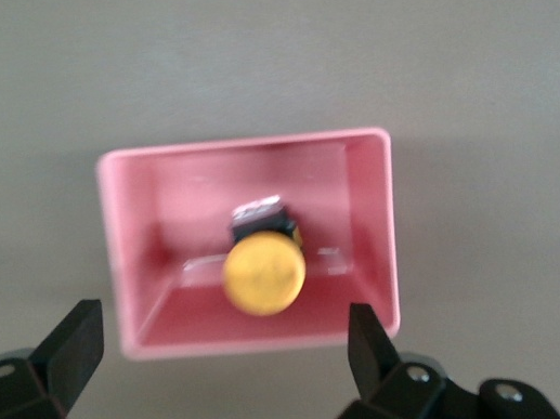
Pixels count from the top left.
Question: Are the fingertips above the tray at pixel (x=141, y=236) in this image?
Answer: No

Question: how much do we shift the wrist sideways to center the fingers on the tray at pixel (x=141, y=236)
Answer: Left: 57 mm

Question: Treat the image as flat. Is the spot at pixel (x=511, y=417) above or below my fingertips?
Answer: Below

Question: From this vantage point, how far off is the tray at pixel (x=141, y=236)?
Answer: About 246 mm

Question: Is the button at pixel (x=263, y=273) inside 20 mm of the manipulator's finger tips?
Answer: No

